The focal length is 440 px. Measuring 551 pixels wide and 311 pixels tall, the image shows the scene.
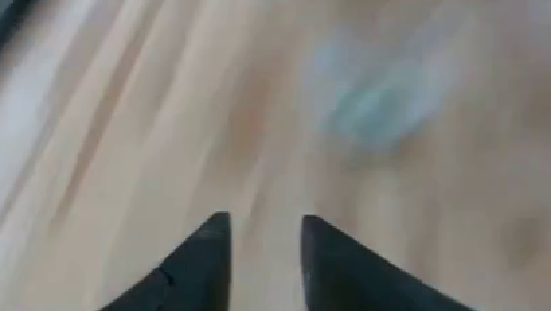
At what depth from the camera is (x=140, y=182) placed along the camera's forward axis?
1.061 feet

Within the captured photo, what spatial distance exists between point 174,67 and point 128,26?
0.251 feet

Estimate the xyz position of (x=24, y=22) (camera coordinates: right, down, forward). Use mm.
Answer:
(-252, -134, 415)

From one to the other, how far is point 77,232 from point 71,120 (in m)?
0.105

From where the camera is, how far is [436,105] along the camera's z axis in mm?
383

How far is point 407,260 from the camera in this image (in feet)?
1.001

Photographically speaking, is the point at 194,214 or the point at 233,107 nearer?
the point at 194,214

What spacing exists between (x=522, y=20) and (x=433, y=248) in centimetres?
27.3

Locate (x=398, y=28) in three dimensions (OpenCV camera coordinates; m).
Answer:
(0.117, -0.122, 0.435)

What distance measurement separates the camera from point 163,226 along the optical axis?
305 mm

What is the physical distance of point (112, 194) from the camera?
0.316 meters

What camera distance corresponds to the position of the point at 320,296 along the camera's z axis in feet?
0.296

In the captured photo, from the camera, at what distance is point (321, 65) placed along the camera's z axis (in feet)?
1.320

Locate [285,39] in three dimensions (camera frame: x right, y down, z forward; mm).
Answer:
(8, -110, 418)

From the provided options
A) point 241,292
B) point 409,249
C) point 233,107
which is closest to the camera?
point 241,292

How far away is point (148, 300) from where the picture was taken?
0.062 meters

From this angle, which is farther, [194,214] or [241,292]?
[194,214]

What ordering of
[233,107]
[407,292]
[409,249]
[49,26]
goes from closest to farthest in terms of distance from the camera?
[407,292]
[409,249]
[233,107]
[49,26]

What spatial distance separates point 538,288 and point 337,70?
0.735ft

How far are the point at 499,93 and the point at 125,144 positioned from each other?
0.320 m

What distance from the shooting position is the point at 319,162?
0.344 metres

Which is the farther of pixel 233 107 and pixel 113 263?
pixel 233 107

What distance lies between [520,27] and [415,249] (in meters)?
0.270
